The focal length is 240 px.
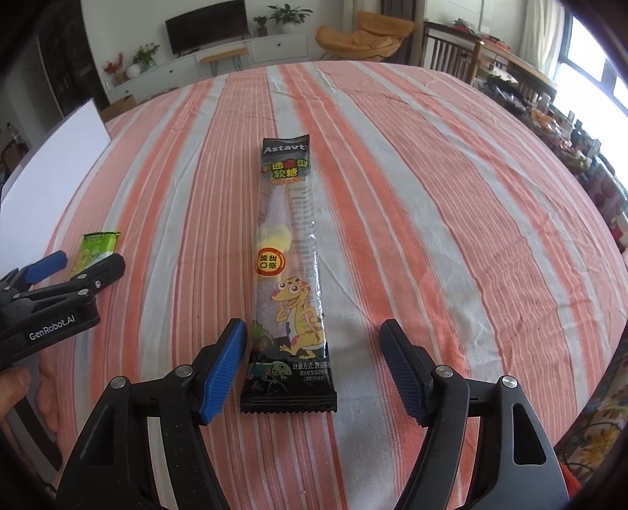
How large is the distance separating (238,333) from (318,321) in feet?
0.130

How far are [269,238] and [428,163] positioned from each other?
0.169 m

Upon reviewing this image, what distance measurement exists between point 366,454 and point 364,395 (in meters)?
0.033

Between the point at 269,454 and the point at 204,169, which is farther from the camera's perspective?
the point at 204,169

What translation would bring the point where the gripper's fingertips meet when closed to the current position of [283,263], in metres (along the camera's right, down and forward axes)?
(-0.017, -0.034, 0.006)

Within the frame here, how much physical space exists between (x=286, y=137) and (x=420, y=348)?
225 millimetres

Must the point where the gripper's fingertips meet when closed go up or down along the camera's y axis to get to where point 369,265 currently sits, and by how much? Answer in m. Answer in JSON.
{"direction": "up", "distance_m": 0.033}

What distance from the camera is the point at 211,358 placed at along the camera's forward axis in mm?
83

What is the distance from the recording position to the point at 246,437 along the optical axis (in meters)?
0.095

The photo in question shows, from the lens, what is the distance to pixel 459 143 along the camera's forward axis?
22.7cm

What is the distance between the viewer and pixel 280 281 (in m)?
0.129

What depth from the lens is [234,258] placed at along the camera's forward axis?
15.1 centimetres

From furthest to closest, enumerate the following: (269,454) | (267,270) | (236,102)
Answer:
(236,102), (267,270), (269,454)

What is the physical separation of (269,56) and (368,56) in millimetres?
1236

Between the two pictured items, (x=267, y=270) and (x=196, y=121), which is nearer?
(x=267, y=270)

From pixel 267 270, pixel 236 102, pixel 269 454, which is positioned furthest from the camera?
pixel 236 102

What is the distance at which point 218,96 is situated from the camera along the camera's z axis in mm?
322

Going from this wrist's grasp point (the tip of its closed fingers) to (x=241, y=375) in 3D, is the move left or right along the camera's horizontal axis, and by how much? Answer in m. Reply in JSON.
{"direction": "left", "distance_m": 0.038}

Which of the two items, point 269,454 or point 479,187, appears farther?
point 479,187

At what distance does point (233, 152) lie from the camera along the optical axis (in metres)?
0.217

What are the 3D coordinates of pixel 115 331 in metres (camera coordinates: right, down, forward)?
(-0.137, 0.051, 0.123)

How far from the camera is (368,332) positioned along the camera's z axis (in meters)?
0.124

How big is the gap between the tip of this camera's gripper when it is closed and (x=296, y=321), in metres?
0.016

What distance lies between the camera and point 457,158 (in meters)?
0.209

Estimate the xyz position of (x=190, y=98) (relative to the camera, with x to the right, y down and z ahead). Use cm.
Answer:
(-22.4, -30.0, 33.9)

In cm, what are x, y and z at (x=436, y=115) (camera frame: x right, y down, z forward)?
(17.9, -20.4, 26.6)

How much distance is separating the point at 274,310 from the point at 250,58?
9.343ft
